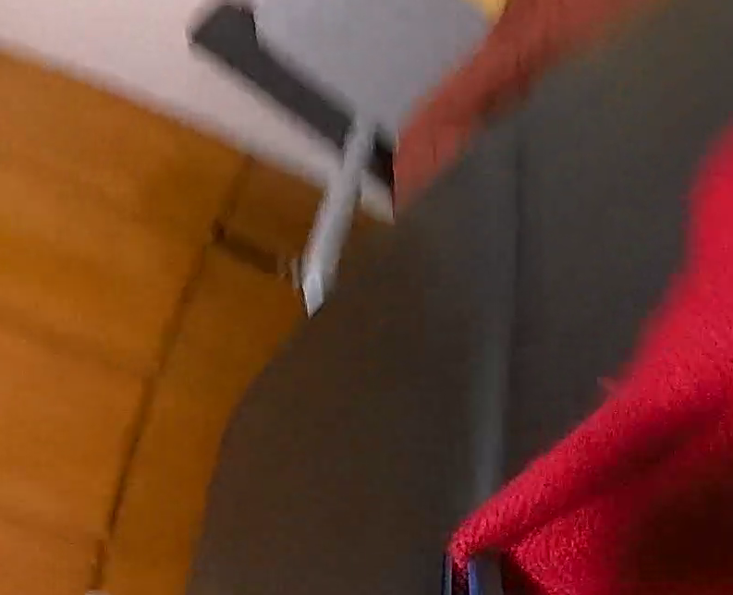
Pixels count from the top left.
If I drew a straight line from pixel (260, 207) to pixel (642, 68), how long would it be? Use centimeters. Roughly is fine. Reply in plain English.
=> The real-world distance between pixel (260, 207) and pixel (642, 68) is approximately 136 cm.
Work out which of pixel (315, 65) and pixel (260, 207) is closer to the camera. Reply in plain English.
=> When pixel (315, 65) and pixel (260, 207) are compared by distance to the camera, the closer is pixel (315, 65).
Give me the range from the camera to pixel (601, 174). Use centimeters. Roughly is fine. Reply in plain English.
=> Pixel (601, 174) lies at roughly 33 cm from the camera.
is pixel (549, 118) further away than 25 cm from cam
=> yes
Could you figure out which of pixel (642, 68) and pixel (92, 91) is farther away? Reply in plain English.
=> Comparing pixel (642, 68) with pixel (92, 91), the object at greater depth is pixel (92, 91).
